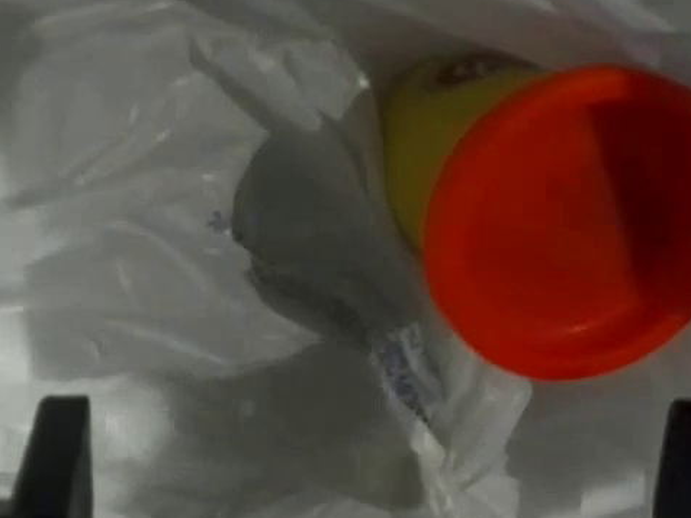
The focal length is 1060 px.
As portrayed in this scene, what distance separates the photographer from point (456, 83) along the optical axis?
0.183 m

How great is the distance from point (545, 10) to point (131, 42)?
0.228 ft

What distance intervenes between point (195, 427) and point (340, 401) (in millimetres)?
31

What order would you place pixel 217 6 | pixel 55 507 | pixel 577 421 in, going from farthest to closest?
pixel 577 421, pixel 217 6, pixel 55 507

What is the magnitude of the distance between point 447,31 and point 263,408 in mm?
86

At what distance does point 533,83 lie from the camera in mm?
165

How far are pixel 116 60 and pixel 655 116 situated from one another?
0.089 metres

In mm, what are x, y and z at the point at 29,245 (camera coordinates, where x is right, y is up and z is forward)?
(-60, 3, 195)

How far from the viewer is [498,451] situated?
244 mm

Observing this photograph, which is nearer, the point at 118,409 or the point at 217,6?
the point at 217,6

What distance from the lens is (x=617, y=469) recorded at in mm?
255

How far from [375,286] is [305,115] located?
1.52 inches

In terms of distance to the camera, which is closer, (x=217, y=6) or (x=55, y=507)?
(x=55, y=507)

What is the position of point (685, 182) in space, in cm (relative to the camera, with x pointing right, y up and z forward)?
(5.2, 1.2, 17.5)

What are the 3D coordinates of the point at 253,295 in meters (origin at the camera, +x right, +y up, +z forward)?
(-0.019, -0.007, 0.215)

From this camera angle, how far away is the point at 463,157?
0.540ft

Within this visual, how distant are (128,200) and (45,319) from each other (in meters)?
0.030

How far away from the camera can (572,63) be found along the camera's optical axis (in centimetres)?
17.4

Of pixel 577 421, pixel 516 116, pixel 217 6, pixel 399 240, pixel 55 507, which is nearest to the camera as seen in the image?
pixel 55 507

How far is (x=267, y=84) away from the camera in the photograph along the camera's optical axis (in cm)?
19.7

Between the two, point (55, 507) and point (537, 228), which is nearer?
point (55, 507)

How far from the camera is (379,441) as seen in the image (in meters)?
0.232

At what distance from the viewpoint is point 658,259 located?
7.14 inches
